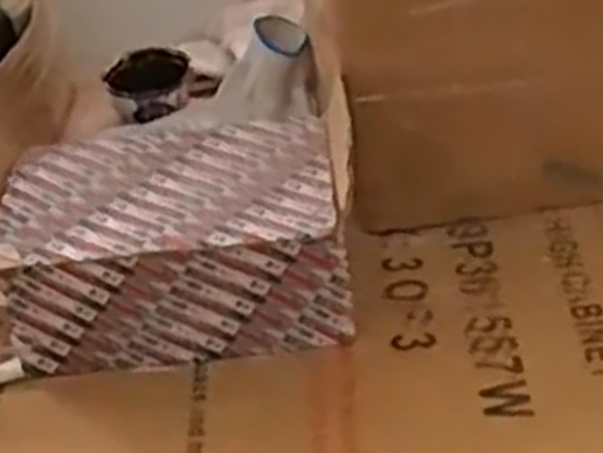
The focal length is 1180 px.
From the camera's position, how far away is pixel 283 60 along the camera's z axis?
0.91 meters

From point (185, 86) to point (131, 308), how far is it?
12.77 inches

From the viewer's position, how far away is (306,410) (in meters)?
0.75

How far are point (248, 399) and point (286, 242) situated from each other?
10.9 centimetres

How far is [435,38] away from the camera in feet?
2.60

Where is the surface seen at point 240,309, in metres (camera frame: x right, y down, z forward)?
(-0.040, 0.054, 0.766)

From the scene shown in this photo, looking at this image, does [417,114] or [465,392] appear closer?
[465,392]

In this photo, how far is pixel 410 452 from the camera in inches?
27.98

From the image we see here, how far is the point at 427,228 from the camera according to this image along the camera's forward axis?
89.3cm

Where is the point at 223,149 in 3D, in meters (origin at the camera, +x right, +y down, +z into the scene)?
(-0.053, -0.053, 0.805)

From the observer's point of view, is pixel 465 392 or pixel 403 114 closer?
pixel 465 392

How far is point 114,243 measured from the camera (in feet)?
2.37

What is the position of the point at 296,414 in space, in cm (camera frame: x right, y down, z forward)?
(-0.3, 11.7, 74.5)

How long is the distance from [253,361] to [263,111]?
22.8 cm

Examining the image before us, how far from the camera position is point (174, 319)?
0.76m

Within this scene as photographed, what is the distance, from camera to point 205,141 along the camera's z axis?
81.2cm

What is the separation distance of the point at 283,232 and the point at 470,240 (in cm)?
20.1

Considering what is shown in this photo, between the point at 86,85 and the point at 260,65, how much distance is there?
20.3 cm

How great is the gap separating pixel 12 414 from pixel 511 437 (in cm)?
31.8

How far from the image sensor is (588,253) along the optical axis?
2.771 feet

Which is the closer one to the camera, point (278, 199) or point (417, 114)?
point (278, 199)
